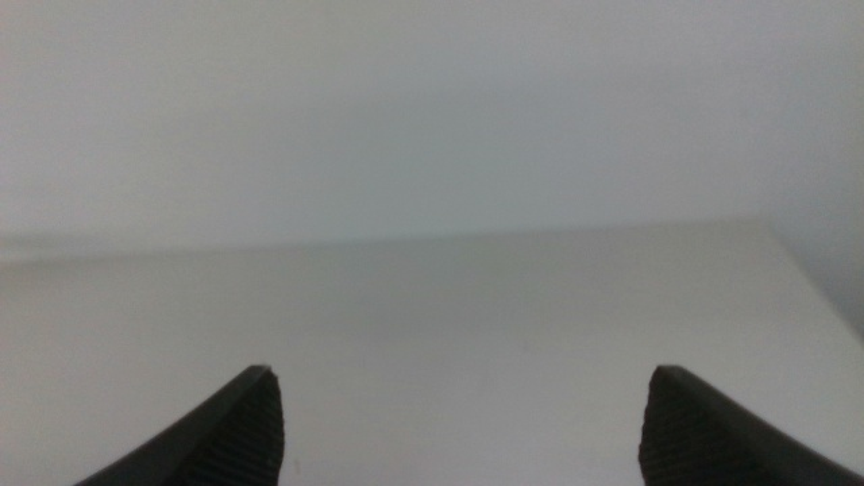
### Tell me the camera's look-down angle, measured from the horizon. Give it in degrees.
25°

